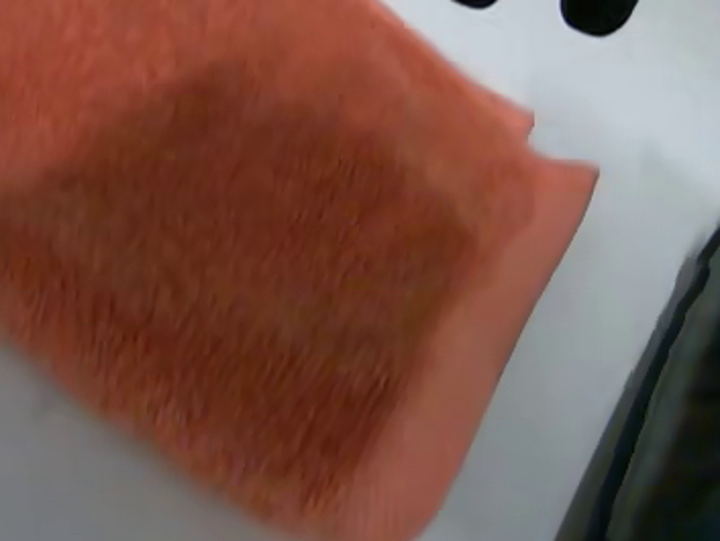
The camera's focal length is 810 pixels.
How far is point x=625, y=370 to the towel at x=253, y=233? Answer in meters. A rough figure will do. Digits only. Answer: 0.12
Which of the two, point x=66, y=254 or the towel at x=253, y=233, is further from the camera? Answer: towel at x=253, y=233
What is the depth value of point x=570, y=411? Answer in meters. A rough figure will do. Digits only. Answer: 0.23
